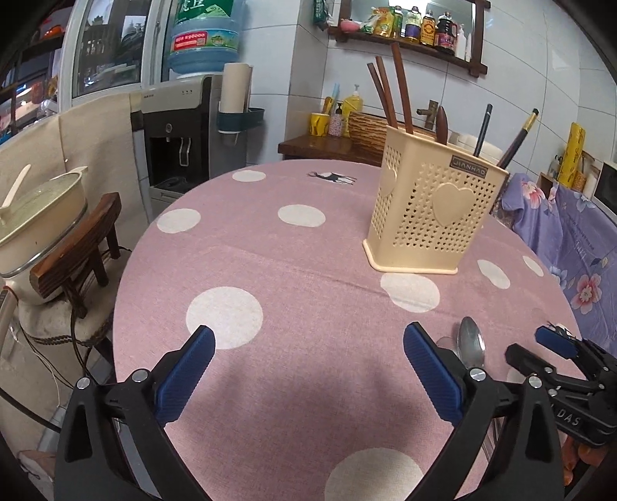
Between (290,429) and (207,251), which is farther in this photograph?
(207,251)

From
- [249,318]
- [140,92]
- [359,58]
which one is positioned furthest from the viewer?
[359,58]

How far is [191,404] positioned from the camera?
128 millimetres

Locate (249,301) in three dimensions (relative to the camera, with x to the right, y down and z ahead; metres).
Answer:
(-0.055, 0.039, 0.211)

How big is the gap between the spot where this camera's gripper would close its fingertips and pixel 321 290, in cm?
10.3

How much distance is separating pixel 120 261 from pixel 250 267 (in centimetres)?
34.8

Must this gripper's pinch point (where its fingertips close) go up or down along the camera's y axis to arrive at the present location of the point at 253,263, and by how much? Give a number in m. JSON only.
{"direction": "up", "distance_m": 0.029}

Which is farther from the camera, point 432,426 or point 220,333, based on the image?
point 220,333

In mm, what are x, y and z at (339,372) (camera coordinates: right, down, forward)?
(23, 86, 165)

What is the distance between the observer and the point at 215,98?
22.03 inches

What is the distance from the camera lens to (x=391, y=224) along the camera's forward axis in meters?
0.230

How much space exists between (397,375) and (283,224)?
9.33 inches

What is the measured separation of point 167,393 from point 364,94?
1.246 metres

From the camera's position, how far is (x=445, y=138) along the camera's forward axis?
21.4 cm

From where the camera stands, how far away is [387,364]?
0.172 metres

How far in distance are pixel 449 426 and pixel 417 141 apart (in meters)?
0.235

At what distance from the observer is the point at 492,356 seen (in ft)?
0.572

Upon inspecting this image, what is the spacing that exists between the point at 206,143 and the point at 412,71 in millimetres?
971

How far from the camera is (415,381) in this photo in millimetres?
159

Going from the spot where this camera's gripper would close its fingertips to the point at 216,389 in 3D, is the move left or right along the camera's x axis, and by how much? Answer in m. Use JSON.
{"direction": "left", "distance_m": 0.066}

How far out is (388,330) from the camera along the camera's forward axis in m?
0.199

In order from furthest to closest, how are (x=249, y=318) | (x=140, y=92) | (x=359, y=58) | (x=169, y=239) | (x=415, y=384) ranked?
(x=359, y=58) → (x=140, y=92) → (x=169, y=239) → (x=249, y=318) → (x=415, y=384)

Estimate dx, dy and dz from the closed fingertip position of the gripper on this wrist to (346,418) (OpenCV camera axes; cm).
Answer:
(2.6, 7.6, 0.5)

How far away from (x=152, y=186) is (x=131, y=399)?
96.3 cm

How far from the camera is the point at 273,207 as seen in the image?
357 mm

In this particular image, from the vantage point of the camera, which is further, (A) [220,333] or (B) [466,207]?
(B) [466,207]

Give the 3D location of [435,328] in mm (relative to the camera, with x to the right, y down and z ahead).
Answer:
(125, 69, 203)
